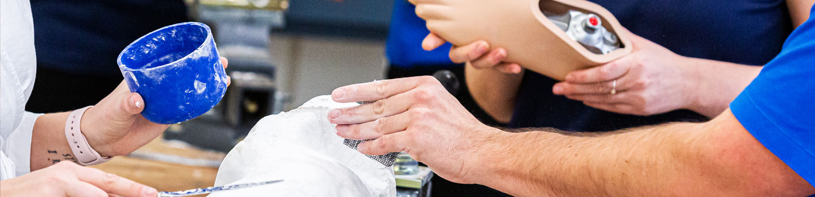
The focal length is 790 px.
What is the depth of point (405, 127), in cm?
94.6
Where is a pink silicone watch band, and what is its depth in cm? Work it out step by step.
Location: (80, 141)
Edge pixels: (70, 114), (91, 164)
Apparent span = √((91 − 70)² + (164 − 114)²) = 54 px
Real span ≈ 6.9 cm
Depth = focal length × real span / apparent span = 790 × 6.9 / 54 = 100.9 cm
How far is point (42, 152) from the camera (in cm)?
101.5
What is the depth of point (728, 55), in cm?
113.1
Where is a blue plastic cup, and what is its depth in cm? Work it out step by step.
Location: (174, 71)
Edge pixels: (119, 56), (226, 86)
Apparent span = √((226 − 119)² + (86 − 56)²) = 111 px
Real span ≈ 11.8 cm
Depth = focal length × real span / apparent span = 790 × 11.8 / 111 = 84.0 cm
